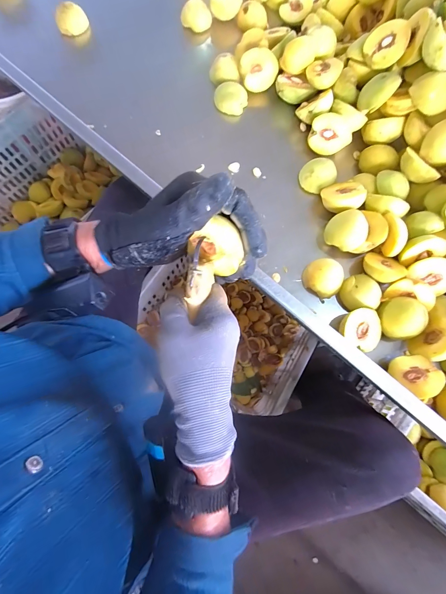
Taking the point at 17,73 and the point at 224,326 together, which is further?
the point at 17,73

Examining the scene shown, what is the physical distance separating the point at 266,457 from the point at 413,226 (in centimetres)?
39.3

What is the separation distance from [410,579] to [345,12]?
1.28m

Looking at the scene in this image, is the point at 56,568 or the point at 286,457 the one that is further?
the point at 286,457

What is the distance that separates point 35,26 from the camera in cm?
61.5

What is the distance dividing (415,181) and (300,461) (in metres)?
0.46

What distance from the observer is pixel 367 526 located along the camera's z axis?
0.71 metres

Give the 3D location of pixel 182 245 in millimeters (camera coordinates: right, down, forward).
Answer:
(-34, -43, 236)

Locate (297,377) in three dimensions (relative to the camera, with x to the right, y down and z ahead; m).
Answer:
(0.139, 0.150, 0.529)

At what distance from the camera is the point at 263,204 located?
488 mm

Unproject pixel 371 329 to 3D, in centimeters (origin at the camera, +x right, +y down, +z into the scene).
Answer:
(21.1, 4.6, 40.2)

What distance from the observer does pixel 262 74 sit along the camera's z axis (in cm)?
52.1

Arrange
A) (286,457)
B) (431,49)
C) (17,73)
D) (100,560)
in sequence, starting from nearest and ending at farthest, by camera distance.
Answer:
(100,560)
(286,457)
(431,49)
(17,73)

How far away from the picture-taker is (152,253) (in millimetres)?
247

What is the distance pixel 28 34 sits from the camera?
61.1 cm

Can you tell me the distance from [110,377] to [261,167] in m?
0.43

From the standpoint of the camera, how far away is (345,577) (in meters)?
0.69

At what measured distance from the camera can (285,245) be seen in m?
0.47

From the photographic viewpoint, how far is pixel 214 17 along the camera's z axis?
1.902ft

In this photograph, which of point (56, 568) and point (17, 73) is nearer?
point (56, 568)

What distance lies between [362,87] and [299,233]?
10.90 inches

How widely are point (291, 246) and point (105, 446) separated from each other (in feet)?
1.24

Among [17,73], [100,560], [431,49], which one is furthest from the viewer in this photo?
[17,73]
